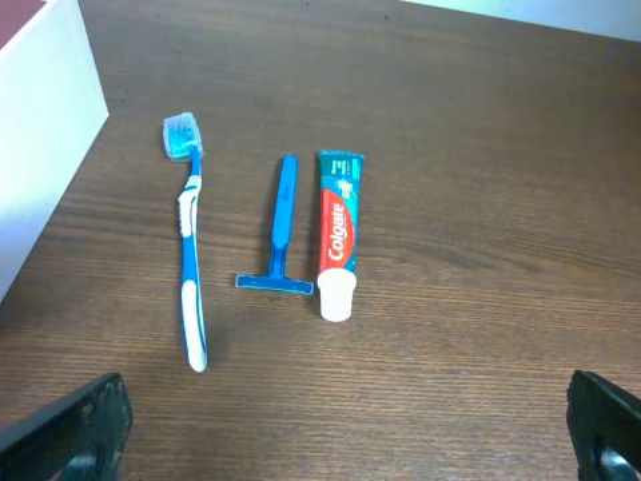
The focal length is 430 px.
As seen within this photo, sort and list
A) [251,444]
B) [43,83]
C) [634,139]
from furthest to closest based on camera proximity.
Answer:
1. [634,139]
2. [43,83]
3. [251,444]

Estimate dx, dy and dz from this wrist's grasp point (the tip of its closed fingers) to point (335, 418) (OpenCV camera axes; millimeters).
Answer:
(4, 53, 118)

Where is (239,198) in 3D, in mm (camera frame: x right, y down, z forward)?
(-54, -29, 297)

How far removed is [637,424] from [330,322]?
183 millimetres

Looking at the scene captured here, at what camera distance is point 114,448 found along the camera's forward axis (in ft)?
0.299

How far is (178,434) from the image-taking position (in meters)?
0.199

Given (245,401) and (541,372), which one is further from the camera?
(541,372)

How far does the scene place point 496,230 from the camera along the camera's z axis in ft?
1.025

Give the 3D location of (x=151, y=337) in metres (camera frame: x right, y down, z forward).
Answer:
(-0.087, 0.050, 0.227)

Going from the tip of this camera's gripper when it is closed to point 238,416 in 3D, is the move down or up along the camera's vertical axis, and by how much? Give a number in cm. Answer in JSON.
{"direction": "down", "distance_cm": 4.9}

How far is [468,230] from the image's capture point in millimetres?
308

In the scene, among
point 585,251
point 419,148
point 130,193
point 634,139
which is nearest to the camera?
point 130,193

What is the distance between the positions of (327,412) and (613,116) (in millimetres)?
445

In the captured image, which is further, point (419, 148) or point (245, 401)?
point (419, 148)

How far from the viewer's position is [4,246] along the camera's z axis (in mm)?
223

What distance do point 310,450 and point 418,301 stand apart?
0.108m

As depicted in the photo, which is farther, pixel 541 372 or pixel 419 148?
pixel 419 148

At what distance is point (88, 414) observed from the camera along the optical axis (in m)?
0.082

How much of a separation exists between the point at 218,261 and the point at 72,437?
18.6cm

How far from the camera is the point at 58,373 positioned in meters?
0.209

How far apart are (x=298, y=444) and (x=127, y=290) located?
4.85 inches

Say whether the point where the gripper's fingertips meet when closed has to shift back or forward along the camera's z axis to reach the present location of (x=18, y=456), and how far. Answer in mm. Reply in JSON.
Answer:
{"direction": "back", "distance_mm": 29}

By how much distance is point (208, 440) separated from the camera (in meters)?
0.200

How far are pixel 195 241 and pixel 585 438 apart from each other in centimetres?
22.8

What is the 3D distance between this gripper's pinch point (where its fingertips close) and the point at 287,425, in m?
0.127

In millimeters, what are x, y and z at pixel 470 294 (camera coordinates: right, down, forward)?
(96, 35, 273)

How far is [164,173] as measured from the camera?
301 millimetres
